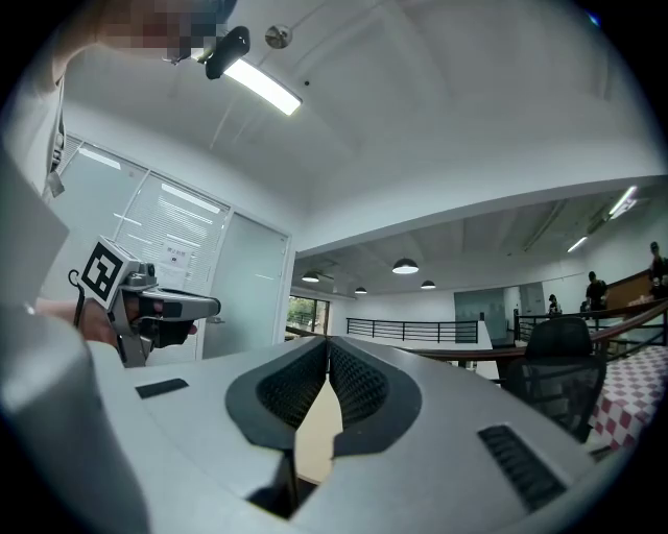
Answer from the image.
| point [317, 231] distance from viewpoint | 236cm |
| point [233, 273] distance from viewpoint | 173cm |
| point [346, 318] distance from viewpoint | 846cm |
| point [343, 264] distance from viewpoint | 694cm |
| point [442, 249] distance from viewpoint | 517cm |
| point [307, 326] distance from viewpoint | 709cm |
